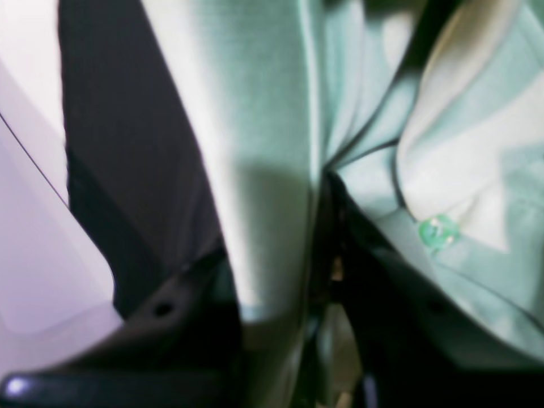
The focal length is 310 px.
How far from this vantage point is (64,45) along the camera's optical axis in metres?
0.29

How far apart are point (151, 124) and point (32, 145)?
34.2 centimetres

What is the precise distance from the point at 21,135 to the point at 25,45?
0.591 ft

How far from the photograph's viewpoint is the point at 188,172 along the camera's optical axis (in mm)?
223

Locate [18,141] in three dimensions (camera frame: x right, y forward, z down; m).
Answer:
(-0.384, 0.508, -0.094)

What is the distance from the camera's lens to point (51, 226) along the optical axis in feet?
1.50

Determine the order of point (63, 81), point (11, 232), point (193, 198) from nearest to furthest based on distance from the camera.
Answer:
point (193, 198)
point (63, 81)
point (11, 232)

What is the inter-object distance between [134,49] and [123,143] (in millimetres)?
81

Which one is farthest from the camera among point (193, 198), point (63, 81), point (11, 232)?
point (11, 232)

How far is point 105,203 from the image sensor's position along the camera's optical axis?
0.35m

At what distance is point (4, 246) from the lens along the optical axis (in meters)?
0.43

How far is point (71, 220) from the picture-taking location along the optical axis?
0.47 metres

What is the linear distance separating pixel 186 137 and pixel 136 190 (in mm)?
101

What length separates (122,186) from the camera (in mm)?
303

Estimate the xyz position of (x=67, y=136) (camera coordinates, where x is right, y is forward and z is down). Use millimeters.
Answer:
(-221, 360, -74)

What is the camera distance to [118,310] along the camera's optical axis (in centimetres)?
42.3

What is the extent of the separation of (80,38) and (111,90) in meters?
0.05

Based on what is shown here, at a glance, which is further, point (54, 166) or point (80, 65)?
point (54, 166)

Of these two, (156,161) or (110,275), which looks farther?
(110,275)

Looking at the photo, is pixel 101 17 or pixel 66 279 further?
pixel 66 279

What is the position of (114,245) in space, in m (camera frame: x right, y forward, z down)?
(-0.177, 0.371, 0.048)

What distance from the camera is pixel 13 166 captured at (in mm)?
509

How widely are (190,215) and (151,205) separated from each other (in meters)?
0.06
